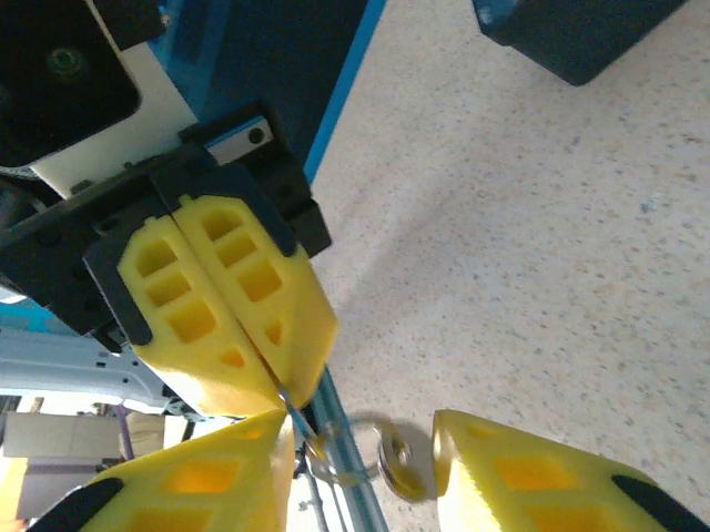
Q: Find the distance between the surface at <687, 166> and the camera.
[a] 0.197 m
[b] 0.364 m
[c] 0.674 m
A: a
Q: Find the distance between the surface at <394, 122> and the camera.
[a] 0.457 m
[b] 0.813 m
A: a
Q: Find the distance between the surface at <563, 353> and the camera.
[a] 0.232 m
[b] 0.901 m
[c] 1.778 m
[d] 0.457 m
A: a
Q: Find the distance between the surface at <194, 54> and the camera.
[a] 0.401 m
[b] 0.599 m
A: b
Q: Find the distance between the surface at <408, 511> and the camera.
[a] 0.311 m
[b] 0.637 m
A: a
